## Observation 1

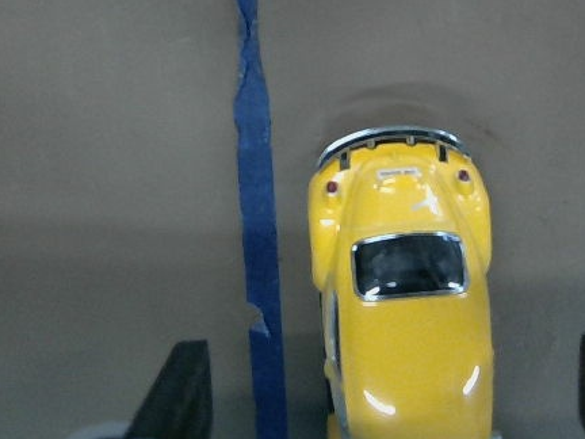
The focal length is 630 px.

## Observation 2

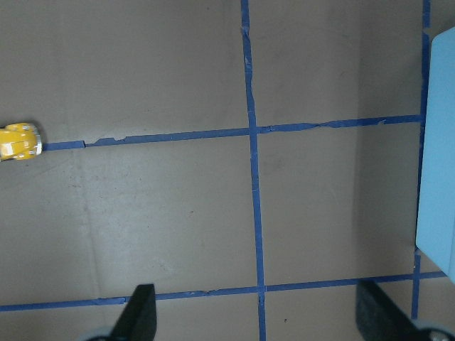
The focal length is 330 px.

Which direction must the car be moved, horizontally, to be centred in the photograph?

Right

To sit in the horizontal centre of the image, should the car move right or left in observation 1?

Left

